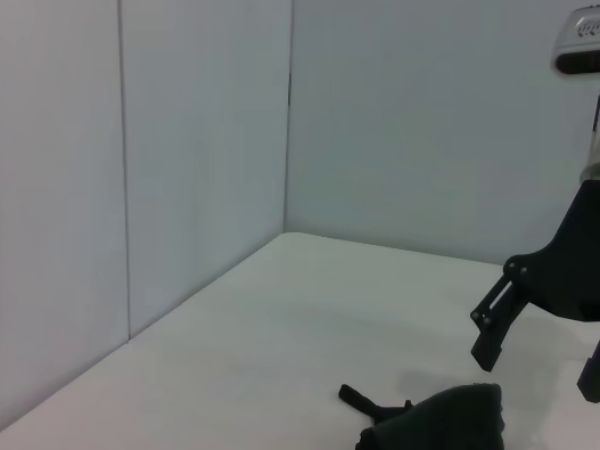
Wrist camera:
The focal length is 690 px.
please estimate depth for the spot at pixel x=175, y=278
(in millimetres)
740 mm.
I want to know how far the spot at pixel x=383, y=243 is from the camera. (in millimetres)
980 mm.
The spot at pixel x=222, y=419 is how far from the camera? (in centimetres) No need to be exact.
56 cm.
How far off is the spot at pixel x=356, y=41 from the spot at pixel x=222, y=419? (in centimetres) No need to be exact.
55 cm.
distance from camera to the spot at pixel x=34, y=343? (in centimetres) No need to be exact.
55 cm.
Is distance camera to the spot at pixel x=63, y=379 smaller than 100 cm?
Yes.
